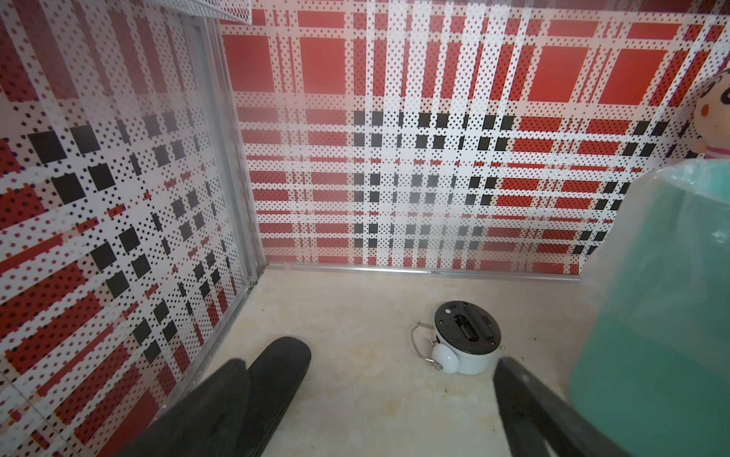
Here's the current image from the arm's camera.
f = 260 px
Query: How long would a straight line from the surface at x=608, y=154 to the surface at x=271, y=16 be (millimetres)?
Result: 598
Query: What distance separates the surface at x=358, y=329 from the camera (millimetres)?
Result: 397
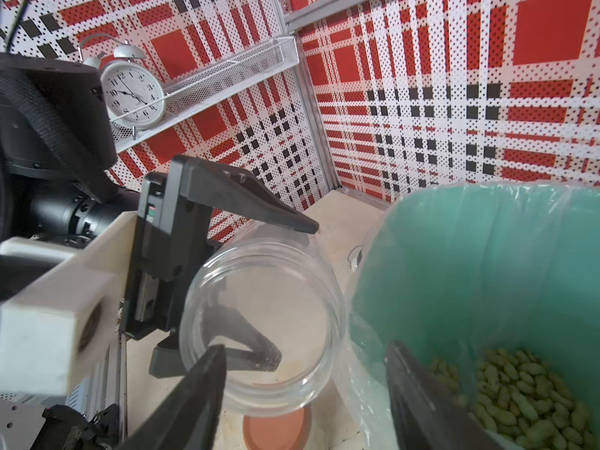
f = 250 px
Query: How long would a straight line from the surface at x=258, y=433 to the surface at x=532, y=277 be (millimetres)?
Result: 342
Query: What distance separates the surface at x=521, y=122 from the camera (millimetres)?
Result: 383
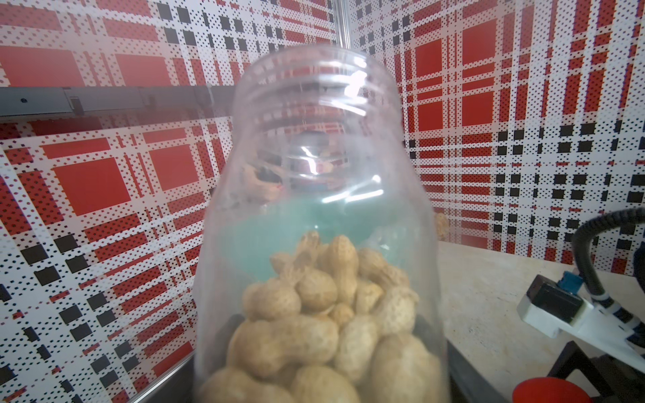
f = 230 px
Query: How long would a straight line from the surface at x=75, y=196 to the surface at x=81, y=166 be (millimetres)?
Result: 45
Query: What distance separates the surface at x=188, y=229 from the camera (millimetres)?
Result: 472
